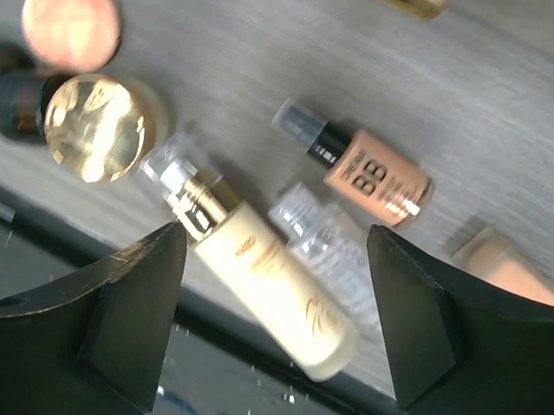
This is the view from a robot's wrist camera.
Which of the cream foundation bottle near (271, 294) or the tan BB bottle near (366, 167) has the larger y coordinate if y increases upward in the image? the tan BB bottle
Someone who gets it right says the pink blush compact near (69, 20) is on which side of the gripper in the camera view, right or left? left
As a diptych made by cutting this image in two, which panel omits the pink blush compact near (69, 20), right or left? right
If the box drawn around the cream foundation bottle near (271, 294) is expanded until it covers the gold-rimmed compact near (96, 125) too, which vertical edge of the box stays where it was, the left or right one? right
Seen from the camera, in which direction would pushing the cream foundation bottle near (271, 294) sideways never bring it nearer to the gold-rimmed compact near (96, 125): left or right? right
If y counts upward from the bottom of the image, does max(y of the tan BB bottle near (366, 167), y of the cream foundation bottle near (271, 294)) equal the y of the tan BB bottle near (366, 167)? yes
